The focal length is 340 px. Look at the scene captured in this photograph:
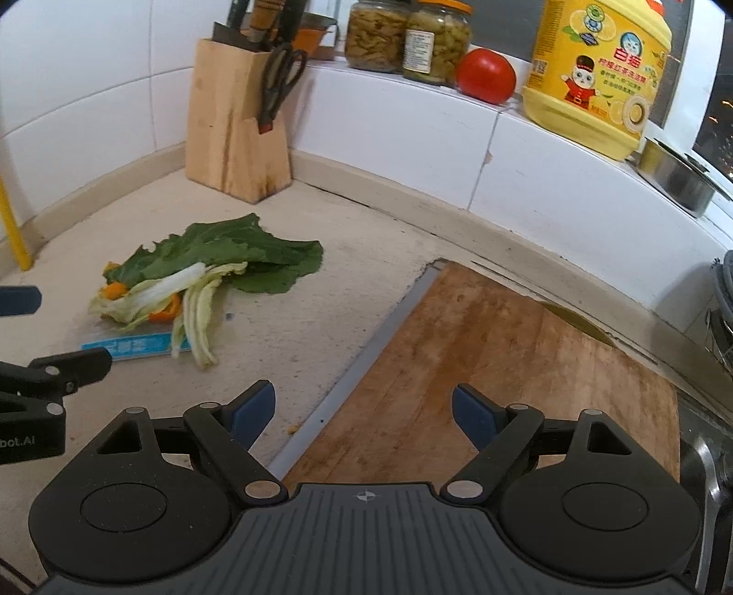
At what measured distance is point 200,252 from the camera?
26.9 centimetres

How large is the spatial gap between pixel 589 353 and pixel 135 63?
0.639 metres

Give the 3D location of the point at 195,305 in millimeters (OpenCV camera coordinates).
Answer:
(-132, -3, 243)

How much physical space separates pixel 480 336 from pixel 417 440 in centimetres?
10.5

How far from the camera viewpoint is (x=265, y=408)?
0.373ft

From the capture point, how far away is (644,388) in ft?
0.781

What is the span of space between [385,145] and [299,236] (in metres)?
0.151

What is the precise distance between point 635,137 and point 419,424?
0.353 meters

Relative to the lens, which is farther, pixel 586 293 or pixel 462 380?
pixel 586 293

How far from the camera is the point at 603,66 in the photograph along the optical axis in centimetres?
19.5

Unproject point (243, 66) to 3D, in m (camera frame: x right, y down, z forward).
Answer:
(-0.130, -0.257, 0.278)

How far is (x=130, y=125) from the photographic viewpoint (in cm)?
35.0

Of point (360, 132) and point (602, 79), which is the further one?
point (360, 132)

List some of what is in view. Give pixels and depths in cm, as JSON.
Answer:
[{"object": "yellow jug", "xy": [596, 78], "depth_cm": 20.6}, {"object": "wooden cutting board", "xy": [504, 366], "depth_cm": 24.0}]

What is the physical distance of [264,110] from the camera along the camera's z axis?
33.3 centimetres

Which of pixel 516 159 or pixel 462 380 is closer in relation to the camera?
pixel 462 380

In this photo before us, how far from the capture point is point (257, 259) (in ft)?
0.944

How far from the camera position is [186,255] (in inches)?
10.44
